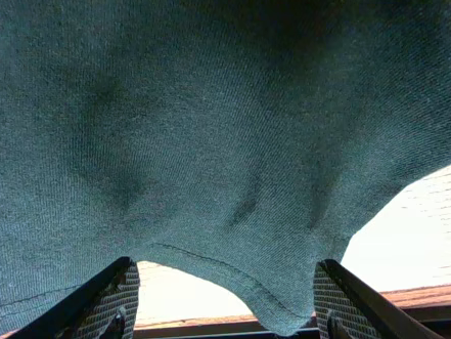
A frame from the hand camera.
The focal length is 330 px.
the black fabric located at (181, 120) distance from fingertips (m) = 0.046
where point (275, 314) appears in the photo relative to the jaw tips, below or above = below
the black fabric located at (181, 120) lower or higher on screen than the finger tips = higher
